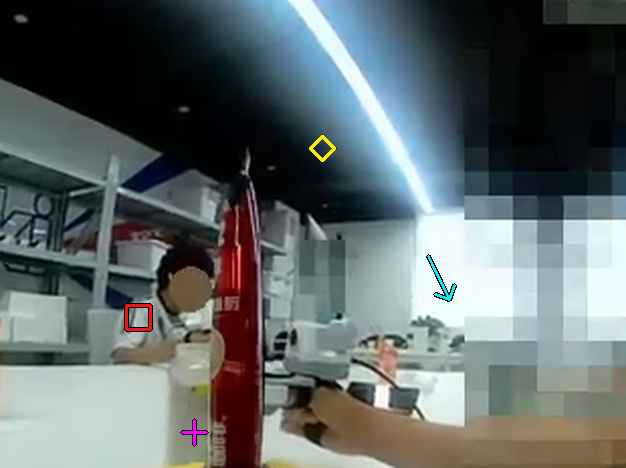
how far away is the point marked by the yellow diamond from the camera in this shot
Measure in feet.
It's 14.1 ft away.
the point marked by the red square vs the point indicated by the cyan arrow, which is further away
The point indicated by the cyan arrow, I'd say.
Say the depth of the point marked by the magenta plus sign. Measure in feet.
It's 1.2 ft away.
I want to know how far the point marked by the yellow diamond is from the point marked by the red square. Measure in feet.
Approximately 10.0 ft.
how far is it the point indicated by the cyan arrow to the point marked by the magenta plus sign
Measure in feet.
Best guess: 15.4 ft.
